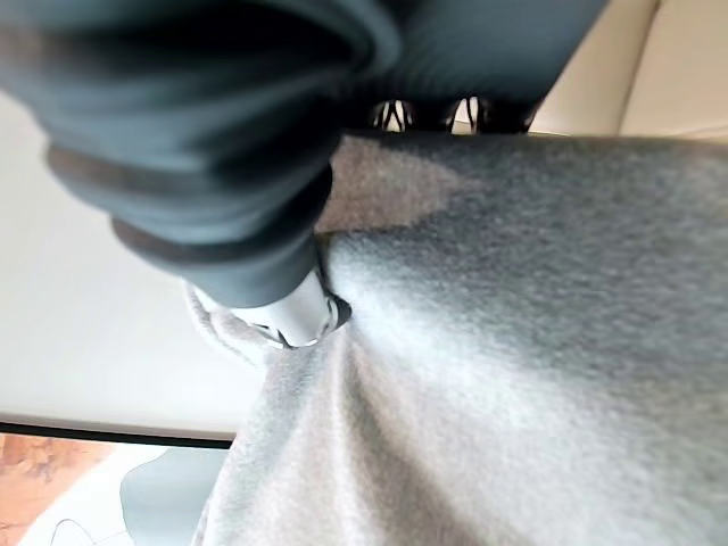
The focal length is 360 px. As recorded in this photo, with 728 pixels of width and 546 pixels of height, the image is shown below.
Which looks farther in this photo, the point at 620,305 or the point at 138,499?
the point at 138,499

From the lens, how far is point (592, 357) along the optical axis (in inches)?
3.41

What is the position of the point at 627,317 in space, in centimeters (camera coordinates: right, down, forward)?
(6.5, 0.6, 8.4)

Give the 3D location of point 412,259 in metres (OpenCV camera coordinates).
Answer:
(0.018, -0.009, 0.102)

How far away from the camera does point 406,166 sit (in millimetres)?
104

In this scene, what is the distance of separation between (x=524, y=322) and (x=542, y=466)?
37 mm

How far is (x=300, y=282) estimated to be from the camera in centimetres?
9.4

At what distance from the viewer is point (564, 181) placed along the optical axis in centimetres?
8.7

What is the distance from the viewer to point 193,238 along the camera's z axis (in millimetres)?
62

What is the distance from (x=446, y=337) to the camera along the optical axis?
3.97 inches

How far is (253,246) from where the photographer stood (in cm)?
6.7

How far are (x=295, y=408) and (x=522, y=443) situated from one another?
0.073 metres

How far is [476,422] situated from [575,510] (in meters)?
0.029

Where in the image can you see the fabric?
(512, 342)

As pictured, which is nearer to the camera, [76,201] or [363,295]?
[363,295]

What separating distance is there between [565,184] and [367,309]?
0.201 feet

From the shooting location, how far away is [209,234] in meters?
0.062

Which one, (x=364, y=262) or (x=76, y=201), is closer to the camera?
(x=364, y=262)
